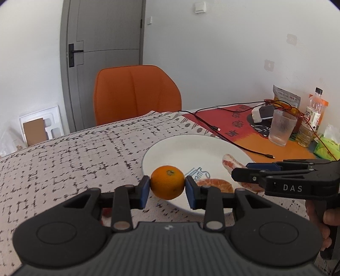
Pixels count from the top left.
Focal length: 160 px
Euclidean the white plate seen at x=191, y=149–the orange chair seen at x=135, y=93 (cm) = 55.2
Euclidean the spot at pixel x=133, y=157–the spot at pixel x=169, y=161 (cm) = 7.9
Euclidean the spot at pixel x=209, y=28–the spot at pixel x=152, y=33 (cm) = 73.2
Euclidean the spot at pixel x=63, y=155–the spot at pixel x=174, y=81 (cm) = 114.9
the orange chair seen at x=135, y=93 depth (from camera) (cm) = 77.1
